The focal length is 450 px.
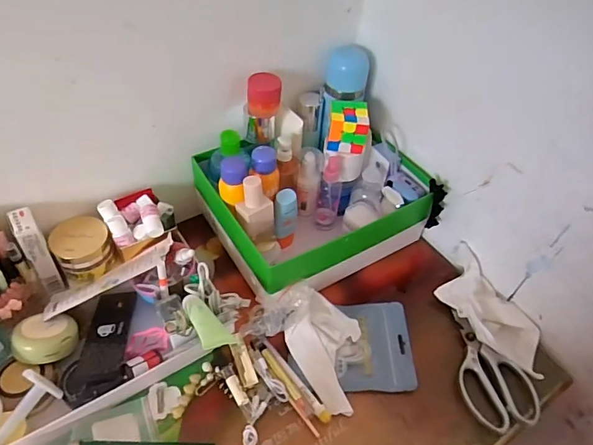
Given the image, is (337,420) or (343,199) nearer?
(337,420)

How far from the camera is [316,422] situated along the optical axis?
53.7 cm

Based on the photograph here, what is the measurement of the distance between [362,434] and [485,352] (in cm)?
20.0

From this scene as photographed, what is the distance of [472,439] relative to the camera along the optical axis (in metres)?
0.537

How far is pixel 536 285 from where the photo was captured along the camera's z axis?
59.4cm

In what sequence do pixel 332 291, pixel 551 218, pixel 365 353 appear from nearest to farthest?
1. pixel 551 218
2. pixel 365 353
3. pixel 332 291

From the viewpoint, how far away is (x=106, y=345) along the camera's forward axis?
53.8 centimetres

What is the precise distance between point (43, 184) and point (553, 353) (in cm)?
72.1

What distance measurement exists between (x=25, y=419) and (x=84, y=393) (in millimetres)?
65

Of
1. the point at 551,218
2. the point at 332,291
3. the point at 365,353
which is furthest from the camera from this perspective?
the point at 332,291

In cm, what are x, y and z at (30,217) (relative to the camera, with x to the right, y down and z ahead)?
(-33.0, -0.6, 55.6)

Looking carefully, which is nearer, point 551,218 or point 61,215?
point 551,218

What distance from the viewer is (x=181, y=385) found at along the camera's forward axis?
55.7 cm

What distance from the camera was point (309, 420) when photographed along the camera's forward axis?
0.537 meters

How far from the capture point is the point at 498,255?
2.055 ft

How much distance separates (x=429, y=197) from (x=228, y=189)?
287mm

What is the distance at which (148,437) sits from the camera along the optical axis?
19.99 inches

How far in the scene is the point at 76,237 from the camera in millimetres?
596

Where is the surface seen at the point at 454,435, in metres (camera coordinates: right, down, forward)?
(0.189, 0.256, 0.537)

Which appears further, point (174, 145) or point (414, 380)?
point (174, 145)

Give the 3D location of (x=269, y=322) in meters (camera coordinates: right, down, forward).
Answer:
(-0.034, 0.124, 0.557)

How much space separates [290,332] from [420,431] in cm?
19.7

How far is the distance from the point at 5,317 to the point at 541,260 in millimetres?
668
